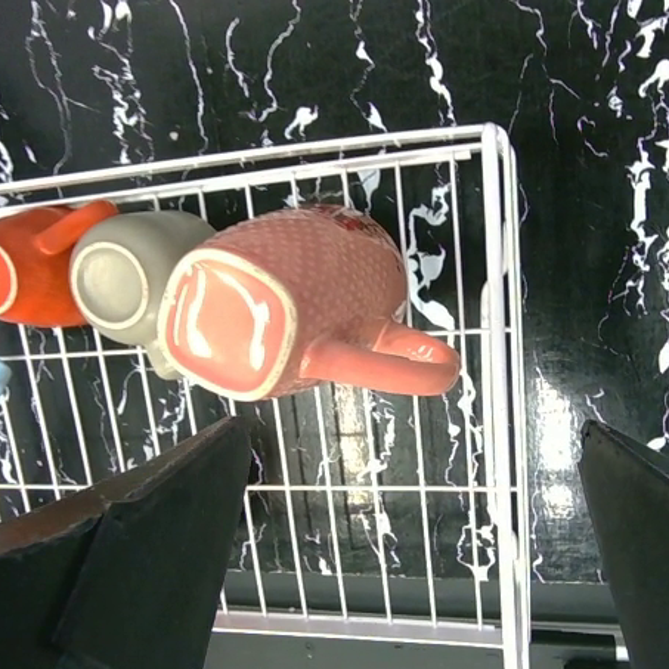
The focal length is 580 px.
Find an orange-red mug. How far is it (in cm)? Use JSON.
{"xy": [9, 266], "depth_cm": 26.4}
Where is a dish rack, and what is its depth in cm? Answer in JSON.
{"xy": [350, 461], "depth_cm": 36.5}
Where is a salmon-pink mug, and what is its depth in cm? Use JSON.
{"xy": [288, 303], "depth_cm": 18.9}
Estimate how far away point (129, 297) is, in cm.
25.7
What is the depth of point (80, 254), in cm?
25.8
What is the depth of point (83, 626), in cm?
7.8
